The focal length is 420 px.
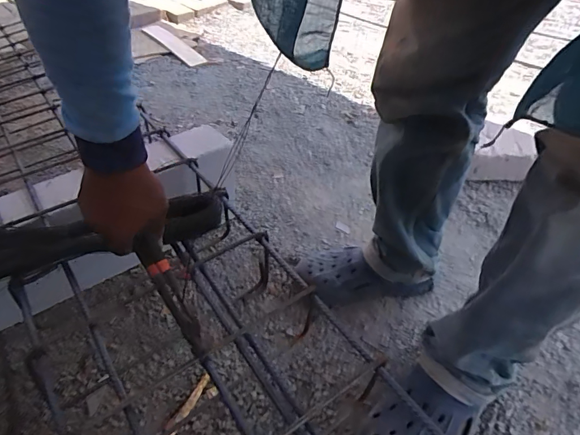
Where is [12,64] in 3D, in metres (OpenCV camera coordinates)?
(-0.921, -0.509, 1.284)

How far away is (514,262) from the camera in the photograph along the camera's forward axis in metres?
0.464

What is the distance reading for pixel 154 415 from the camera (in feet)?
2.011

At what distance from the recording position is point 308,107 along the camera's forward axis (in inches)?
52.27

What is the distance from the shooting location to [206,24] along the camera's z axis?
1.929 m

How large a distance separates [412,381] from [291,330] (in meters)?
0.205

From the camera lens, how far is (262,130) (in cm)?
122.6

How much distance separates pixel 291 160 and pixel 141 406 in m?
0.703

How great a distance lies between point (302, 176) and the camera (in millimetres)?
1076

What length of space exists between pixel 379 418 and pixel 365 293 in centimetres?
22.7

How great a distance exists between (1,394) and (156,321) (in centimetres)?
25.8

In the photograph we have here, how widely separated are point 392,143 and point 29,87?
1.442m

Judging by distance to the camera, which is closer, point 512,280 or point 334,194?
point 512,280

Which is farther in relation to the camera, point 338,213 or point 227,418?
point 338,213

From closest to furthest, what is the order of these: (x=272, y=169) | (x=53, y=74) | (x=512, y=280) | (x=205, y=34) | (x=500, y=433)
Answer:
1. (x=53, y=74)
2. (x=512, y=280)
3. (x=500, y=433)
4. (x=272, y=169)
5. (x=205, y=34)

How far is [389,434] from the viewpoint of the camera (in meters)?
0.572

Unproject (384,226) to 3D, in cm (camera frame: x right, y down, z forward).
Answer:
(14.5, 1.4, 68.3)

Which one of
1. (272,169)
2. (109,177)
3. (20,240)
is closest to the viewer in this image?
(109,177)

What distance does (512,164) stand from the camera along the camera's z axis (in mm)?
1027

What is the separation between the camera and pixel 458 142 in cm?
55.9

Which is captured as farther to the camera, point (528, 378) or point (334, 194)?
point (334, 194)

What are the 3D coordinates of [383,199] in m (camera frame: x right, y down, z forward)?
(0.137, -0.027, 0.649)

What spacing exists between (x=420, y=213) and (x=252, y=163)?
0.544 meters
